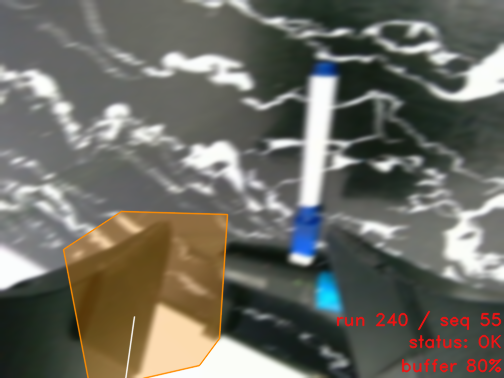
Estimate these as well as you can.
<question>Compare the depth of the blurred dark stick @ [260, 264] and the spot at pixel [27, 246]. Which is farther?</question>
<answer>the spot at pixel [27, 246]</answer>
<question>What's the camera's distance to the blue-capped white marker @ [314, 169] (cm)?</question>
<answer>about 16.0 cm</answer>
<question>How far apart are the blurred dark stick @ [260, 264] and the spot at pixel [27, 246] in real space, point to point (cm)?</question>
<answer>about 32.5 cm</answer>
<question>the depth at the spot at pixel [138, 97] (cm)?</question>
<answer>about 19.2 cm</answer>
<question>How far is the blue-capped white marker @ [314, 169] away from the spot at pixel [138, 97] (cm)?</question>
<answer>about 11.9 cm</answer>
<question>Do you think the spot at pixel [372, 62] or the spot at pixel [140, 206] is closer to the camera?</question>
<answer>the spot at pixel [372, 62]</answer>
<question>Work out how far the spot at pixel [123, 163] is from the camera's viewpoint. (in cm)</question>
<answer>about 22.6 cm</answer>
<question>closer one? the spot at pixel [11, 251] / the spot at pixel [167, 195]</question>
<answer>the spot at pixel [167, 195]</answer>
